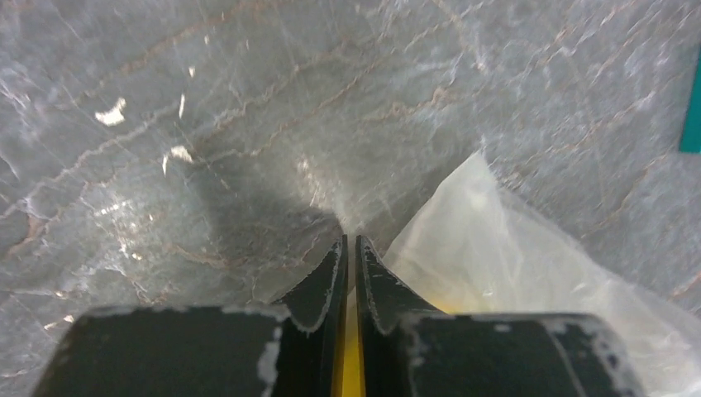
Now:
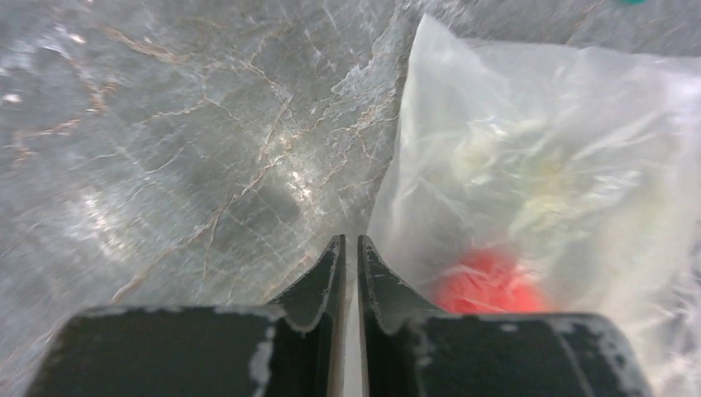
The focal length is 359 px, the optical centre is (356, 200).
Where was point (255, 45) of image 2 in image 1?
[308, 241]
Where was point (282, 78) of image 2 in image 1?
hidden
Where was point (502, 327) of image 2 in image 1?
on the gripper
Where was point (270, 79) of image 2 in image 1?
hidden
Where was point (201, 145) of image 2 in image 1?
hidden
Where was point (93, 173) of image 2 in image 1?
hidden
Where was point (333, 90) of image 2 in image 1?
hidden
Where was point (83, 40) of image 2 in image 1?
[141, 257]
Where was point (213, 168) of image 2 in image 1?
hidden
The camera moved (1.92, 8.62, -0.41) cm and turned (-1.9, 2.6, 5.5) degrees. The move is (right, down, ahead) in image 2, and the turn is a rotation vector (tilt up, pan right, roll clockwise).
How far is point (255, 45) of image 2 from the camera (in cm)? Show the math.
In image 1: (308, 241)
Lens distortion: small
With the camera's turn undone = (308, 241) rotated by (1.9, -2.6, -5.5) degrees = (295, 234)
Parallax in y = 234 - 45 = 189 px
Pixels from centre = 234 - 200 = 34 px
Depth = (focal length * move down - pixels from centre * move ahead) / parallax = (359 * 8.62 - 34 * (-0.41)) / 189 = (3094.58 - (-13.94)) / 189 = 3108.52 / 189 = 16.4 cm
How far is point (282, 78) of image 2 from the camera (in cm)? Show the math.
In image 1: hidden, so can't triangulate
Depth by eye ~ 17.0 cm
